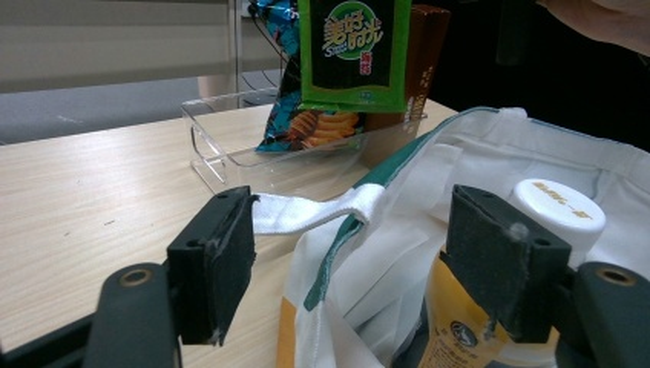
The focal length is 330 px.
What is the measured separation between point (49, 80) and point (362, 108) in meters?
1.481

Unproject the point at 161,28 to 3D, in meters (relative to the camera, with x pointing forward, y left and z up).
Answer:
(1.405, 0.694, 0.663)

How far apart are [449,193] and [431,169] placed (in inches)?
1.28

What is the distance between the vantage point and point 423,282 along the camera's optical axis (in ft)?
0.941

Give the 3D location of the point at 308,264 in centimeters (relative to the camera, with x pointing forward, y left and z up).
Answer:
(19.3, 0.9, -4.6)

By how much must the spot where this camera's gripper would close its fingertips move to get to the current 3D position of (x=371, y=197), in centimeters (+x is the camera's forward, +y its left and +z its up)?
(4.5, -1.3, 0.1)

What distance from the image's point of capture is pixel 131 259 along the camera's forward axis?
0.926ft

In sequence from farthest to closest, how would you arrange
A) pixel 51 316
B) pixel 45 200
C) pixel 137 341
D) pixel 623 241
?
pixel 45 200 → pixel 623 241 → pixel 51 316 → pixel 137 341

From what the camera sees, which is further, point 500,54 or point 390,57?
point 390,57

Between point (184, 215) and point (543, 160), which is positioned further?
point (184, 215)

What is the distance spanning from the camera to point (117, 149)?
1.382ft

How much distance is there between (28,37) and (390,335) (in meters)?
1.575

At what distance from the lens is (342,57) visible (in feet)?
1.065

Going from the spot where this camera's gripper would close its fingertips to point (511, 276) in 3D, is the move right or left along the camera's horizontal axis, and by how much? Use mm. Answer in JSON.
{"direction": "right", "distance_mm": 31}

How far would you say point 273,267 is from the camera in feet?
0.974

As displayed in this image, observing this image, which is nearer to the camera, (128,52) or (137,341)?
(137,341)

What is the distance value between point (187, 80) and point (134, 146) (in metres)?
2.199

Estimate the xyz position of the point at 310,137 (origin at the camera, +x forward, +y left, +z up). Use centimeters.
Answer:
(41.2, 1.8, 5.8)

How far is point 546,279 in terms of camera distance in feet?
0.220

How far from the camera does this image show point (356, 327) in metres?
0.248

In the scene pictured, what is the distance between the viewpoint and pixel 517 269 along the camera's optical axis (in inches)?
2.74

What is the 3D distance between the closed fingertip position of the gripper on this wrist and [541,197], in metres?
0.069

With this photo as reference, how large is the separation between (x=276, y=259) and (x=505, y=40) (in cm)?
27.6

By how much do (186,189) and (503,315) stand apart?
354 millimetres

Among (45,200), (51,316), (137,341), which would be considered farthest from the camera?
(45,200)

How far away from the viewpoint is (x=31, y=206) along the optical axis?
32.2 centimetres

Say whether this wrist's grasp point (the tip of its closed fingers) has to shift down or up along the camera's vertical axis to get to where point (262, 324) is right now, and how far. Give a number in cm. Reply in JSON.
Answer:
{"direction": "down", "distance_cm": 9.8}
